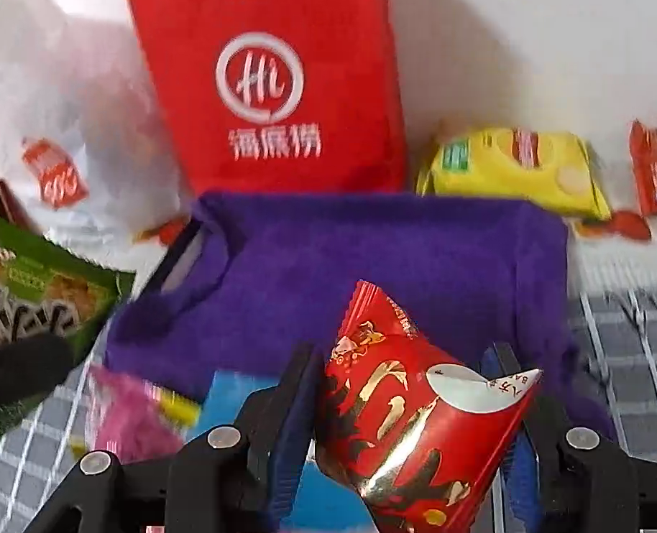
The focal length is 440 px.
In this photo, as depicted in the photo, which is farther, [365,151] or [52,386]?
[365,151]

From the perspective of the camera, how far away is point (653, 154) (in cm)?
36.7

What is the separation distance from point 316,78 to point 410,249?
6.73 inches

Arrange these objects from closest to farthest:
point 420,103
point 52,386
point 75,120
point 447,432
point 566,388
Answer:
point 447,432, point 52,386, point 566,388, point 75,120, point 420,103

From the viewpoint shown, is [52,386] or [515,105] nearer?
[52,386]

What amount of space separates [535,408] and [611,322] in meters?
0.263

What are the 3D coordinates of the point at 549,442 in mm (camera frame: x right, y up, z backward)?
(41, -35, -73)

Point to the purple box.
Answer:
(352, 270)

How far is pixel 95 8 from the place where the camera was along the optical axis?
0.430 meters

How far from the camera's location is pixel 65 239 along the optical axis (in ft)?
1.692

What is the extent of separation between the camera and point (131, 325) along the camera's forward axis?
0.350 m

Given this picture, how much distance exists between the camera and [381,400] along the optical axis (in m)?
0.092

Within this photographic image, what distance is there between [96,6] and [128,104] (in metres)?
0.159

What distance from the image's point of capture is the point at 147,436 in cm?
24.9

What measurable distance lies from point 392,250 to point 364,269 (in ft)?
0.104

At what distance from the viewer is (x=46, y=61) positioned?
342mm

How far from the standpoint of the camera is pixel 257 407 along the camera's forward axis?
0.095 meters

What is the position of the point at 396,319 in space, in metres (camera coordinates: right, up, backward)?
(0.018, -0.014, -0.114)
